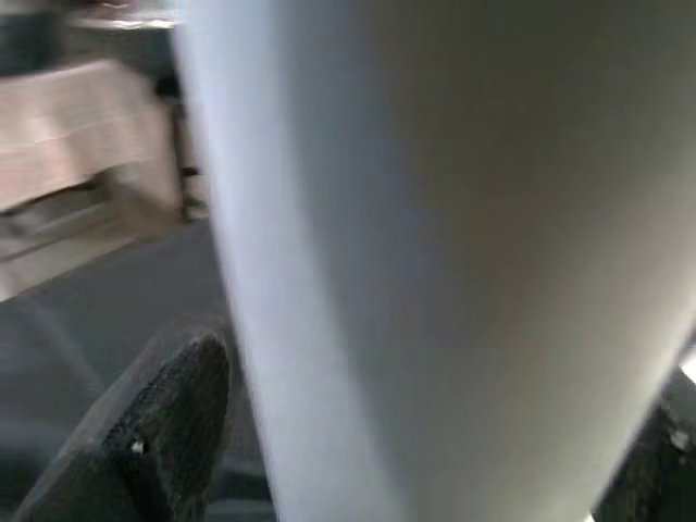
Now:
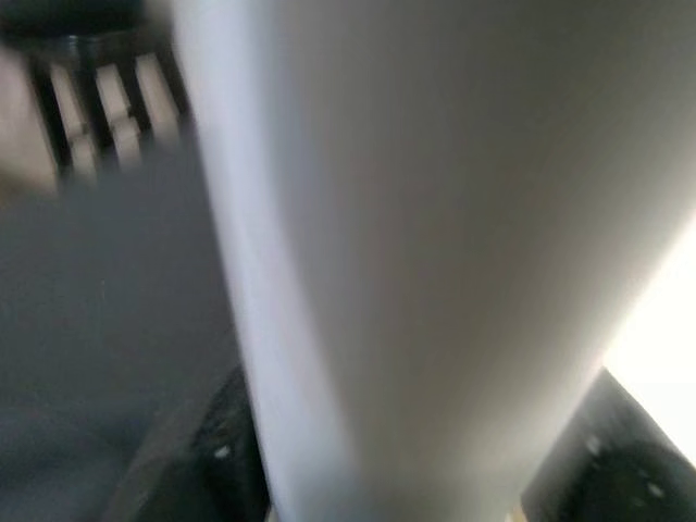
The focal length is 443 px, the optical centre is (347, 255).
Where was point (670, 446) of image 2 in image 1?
out of view
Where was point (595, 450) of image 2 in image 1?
on the gripper
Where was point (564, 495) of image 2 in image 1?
on the gripper
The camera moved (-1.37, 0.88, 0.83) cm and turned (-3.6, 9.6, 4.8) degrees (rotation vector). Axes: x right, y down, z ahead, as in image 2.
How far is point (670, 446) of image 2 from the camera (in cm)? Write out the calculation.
In image 1: out of view, so can't triangulate
Estimated depth: about 6.0 cm
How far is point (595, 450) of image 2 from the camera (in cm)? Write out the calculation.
In image 1: it moves with the camera, so can't triangulate
Estimated depth: about 6.5 cm
